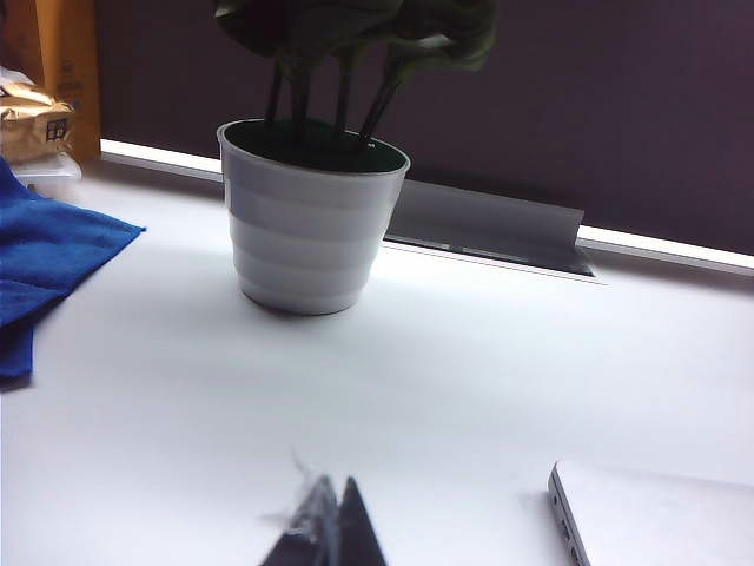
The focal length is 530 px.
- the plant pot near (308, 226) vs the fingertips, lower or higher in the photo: Higher.
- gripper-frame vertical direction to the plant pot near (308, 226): Down.
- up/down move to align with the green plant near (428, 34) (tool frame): Up 53 millimetres.
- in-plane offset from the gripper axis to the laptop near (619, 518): Right 133 millimetres, then down 172 millimetres.
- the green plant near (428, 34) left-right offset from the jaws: Right 32 millimetres.
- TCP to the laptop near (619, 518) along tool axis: 130 millimetres.
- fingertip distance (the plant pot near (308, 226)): 314 millimetres.
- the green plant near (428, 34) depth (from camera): 335 millimetres.
